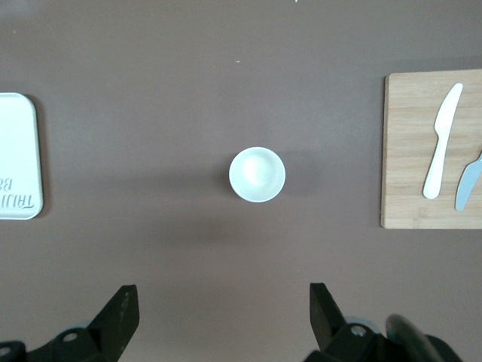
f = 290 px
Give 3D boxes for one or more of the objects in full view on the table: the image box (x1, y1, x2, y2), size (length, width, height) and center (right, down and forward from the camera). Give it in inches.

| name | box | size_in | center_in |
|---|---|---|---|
| small white bowl | [229, 147, 285, 203] | [3.0, 3.0, 2.6] | [1.0, -0.5, 17.5] |

